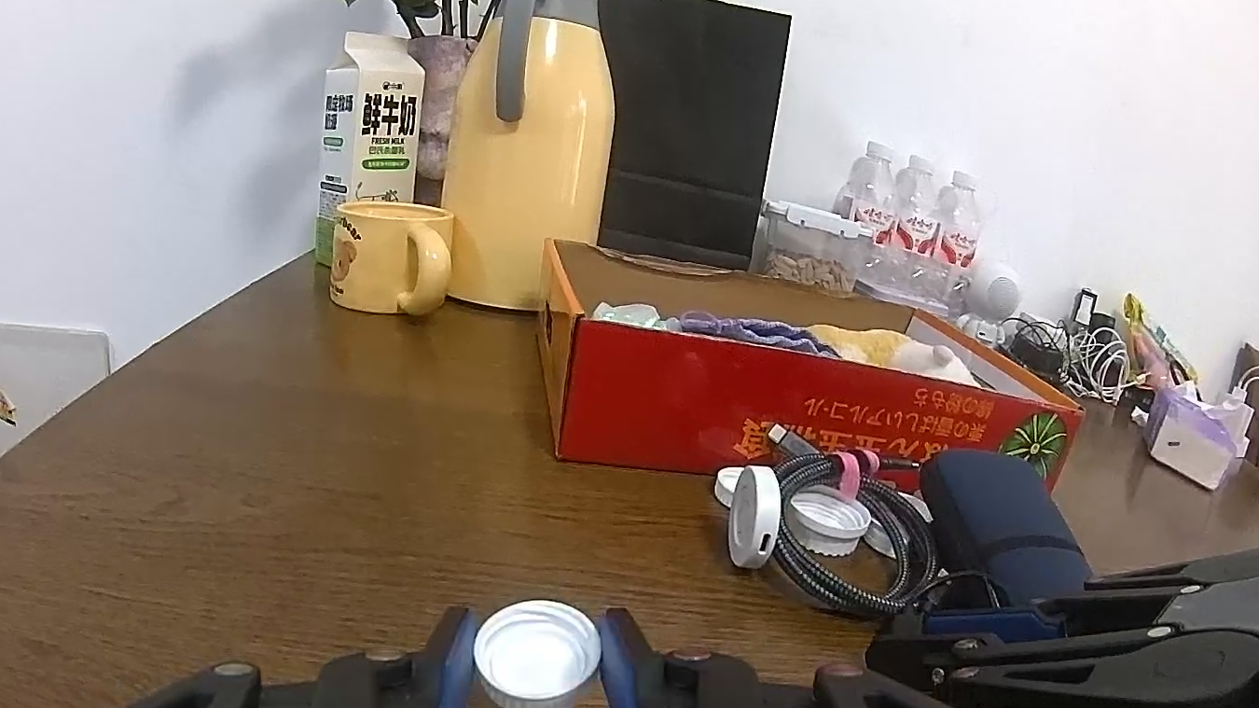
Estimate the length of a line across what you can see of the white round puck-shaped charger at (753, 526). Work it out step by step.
Real size: about 3.9 cm
Edge pixels: (750, 569), (758, 467)
Size in pixels = sqrt((758 - 750)^2 + (569 - 467)^2) = 102 px
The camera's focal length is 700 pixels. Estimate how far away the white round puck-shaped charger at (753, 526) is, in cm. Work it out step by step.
Depth = focal length * real size / size in pixels = 700 * 3.9 / 102 = 26.8 cm
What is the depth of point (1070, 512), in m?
0.369
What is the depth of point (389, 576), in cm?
23.9
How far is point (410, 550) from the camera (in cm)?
25.4
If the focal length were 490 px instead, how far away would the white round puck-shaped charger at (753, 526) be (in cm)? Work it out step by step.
Depth = focal length * real size / size in pixels = 490 * 3.9 / 102 = 18.7 cm
